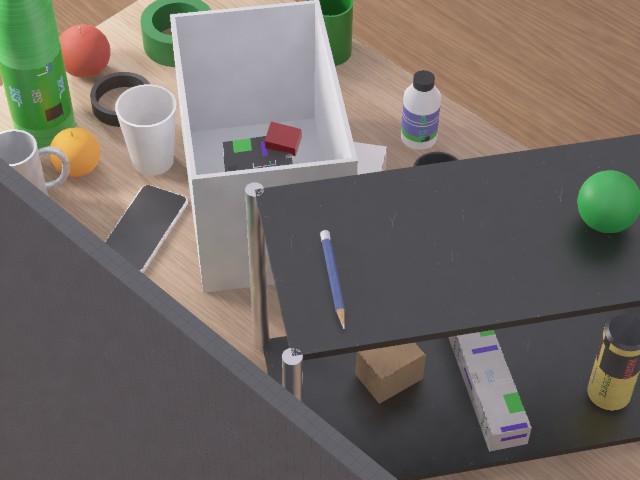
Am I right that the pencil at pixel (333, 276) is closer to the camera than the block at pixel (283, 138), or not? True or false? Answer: true
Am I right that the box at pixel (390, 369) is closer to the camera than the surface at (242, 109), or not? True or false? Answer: true
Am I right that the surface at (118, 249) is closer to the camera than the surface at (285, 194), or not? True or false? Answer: false
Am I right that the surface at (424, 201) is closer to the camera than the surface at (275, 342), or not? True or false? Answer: true
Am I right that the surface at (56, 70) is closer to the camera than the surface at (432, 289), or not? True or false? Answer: false
